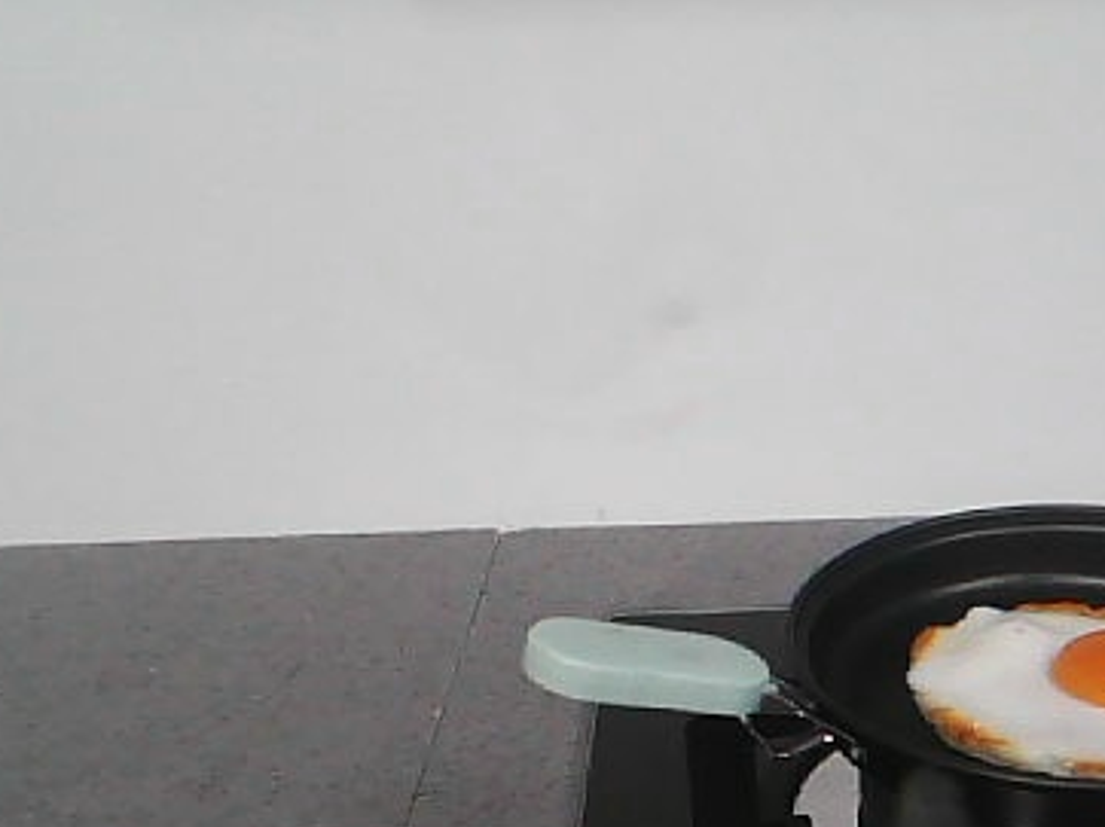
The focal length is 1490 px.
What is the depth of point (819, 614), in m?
0.455
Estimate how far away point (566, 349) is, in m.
0.684
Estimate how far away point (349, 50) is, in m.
0.620
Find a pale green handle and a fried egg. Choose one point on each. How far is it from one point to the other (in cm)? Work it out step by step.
Pale green handle: pixel (608, 663), depth ≈ 36.8 cm
Fried egg: pixel (1063, 688), depth ≈ 42.8 cm
Difference across the image ≈ 12.5 cm
Depth difference = 42.8 - 36.8 = 6.0 cm
Distance = sqrt(difference across the image^2 + depth difference^2) = sqrt(12.5^2 + 6.0^2) = 13.9 cm
